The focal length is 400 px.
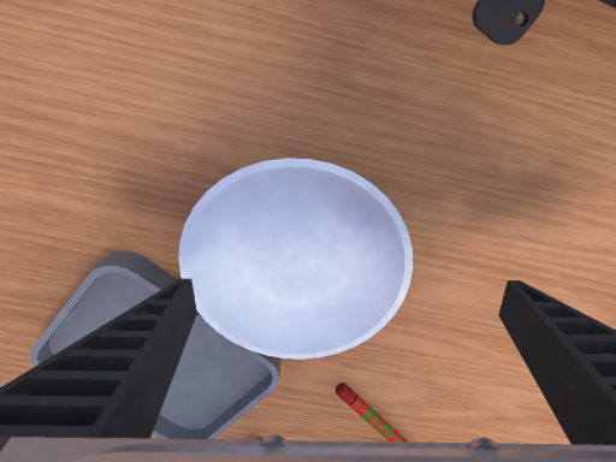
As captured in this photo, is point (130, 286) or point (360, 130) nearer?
point (360, 130)

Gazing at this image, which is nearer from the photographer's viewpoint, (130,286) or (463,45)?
(463,45)

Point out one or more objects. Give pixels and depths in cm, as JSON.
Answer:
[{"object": "bowl", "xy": [296, 258], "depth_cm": 16.8}, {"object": "pen", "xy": [367, 413], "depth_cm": 20.6}, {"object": "tray", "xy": [203, 367], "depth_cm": 19.8}]

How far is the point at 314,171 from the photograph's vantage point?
139 millimetres

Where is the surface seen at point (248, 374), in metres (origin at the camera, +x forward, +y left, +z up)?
(0.200, 0.030, -0.073)

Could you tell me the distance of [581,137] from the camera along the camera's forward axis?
148 mm

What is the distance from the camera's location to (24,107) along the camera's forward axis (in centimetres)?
14.6

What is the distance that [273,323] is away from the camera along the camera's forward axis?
177 millimetres

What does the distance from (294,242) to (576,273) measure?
125 mm

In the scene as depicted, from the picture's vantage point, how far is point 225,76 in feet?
0.460

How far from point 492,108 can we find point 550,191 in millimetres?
43

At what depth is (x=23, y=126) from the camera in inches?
5.87

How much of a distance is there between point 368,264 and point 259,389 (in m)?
0.088

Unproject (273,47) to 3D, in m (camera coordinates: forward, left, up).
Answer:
(0.136, 0.012, 0.063)

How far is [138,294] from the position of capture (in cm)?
17.9

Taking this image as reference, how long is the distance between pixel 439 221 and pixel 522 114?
0.162ft

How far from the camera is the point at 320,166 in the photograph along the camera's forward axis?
0.134 metres
